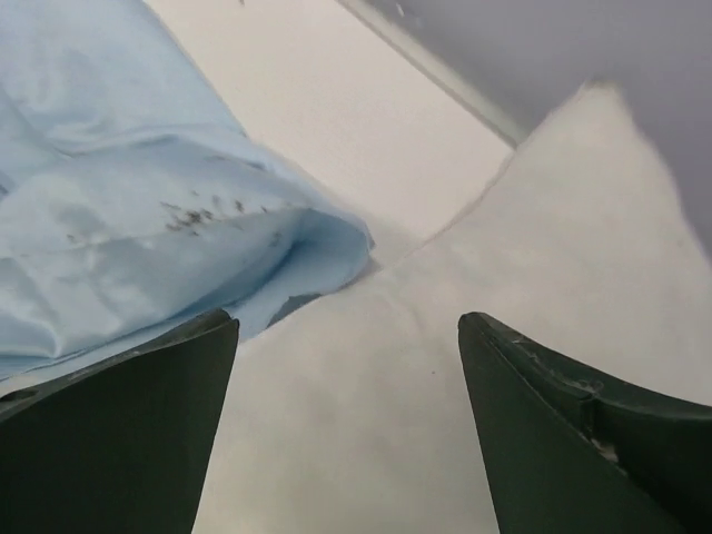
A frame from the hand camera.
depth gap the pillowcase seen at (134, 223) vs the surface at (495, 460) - 212 mm
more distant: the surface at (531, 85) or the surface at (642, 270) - The surface at (531, 85)
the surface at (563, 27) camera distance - 363 mm
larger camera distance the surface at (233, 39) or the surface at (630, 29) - The surface at (233, 39)
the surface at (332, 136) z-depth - 437 mm
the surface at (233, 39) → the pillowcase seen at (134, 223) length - 232 mm
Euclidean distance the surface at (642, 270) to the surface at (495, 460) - 269 mm
